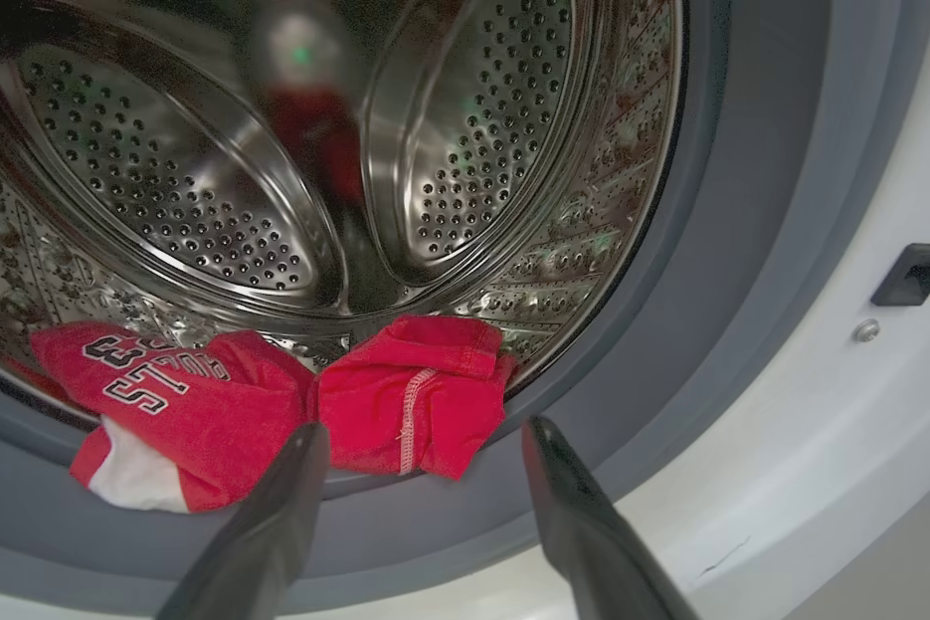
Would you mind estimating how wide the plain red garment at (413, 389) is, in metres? 0.088 m.
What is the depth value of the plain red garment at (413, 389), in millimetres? 229 mm.
